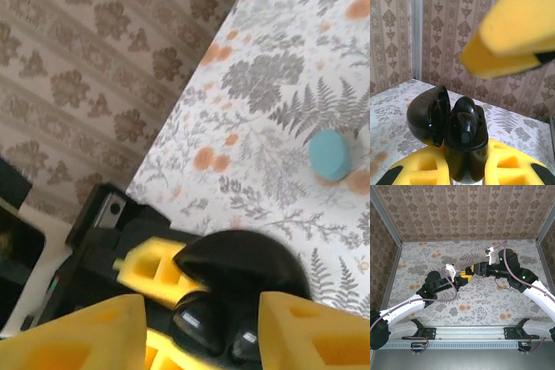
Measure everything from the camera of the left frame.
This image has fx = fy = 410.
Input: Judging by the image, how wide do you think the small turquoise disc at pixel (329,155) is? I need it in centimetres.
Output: 4.4
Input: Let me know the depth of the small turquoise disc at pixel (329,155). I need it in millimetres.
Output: 456
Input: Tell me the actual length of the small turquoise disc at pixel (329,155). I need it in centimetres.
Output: 6.3
